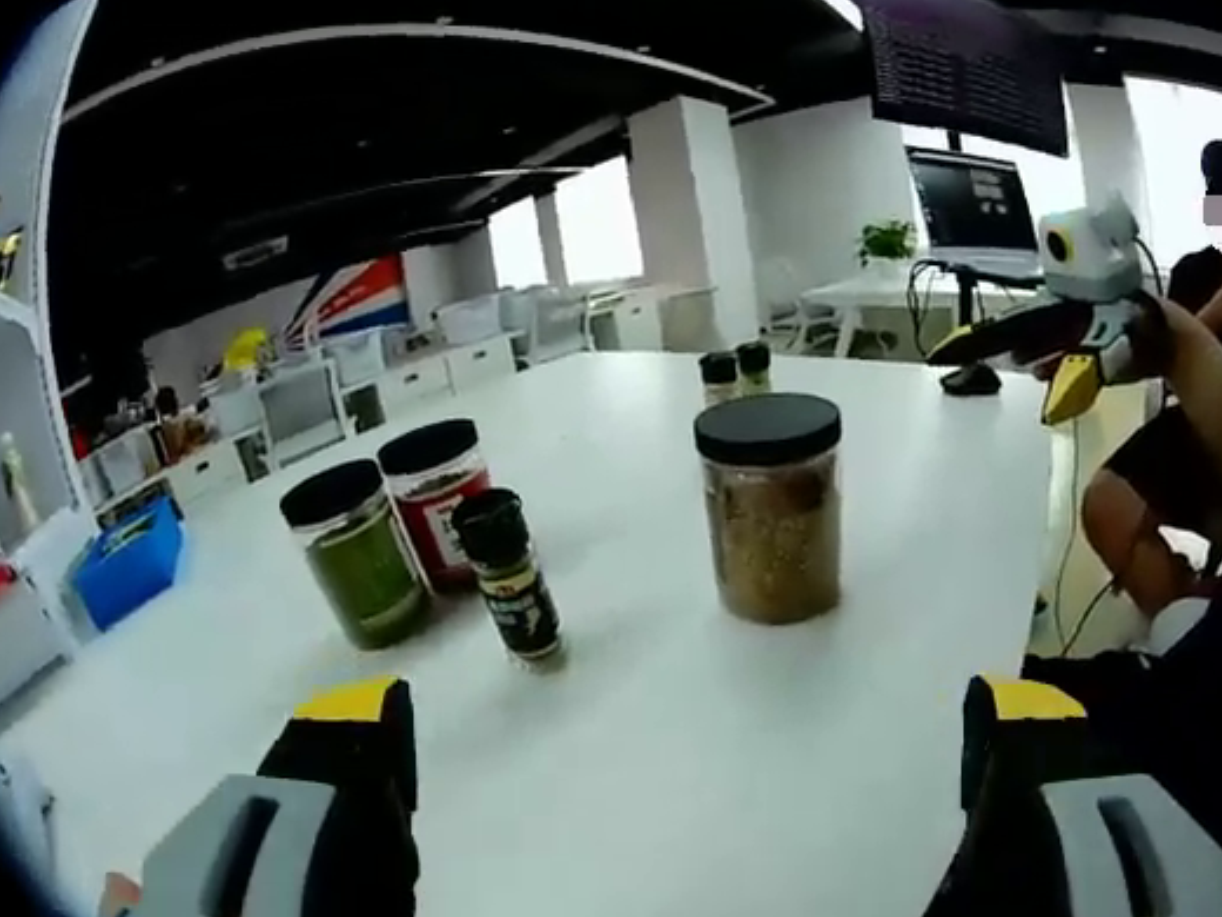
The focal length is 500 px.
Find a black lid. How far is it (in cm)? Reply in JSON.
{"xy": [771, 429], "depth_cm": 25.8}
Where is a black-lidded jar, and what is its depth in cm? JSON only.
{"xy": [489, 523], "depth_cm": 23.8}
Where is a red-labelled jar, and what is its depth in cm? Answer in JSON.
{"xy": [431, 464], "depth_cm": 32.5}
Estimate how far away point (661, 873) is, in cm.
14.8
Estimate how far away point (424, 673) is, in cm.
27.3
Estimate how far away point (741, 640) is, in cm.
28.1
